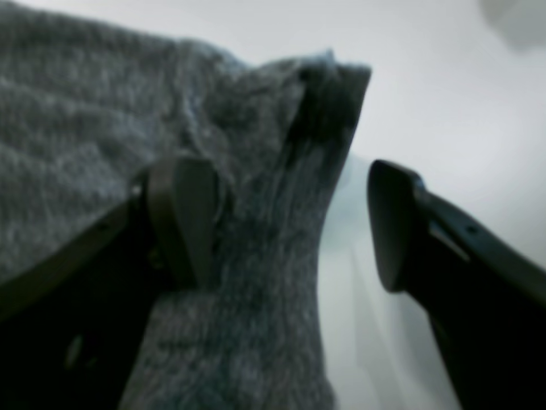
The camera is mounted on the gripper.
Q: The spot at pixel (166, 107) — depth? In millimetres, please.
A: 120
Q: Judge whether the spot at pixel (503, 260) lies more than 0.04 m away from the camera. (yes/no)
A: yes
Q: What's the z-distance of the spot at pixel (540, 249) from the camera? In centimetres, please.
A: 16.1
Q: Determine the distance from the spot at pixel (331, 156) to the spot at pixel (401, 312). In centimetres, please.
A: 7.9
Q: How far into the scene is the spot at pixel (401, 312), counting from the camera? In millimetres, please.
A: 138
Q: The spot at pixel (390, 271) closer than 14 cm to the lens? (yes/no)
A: yes
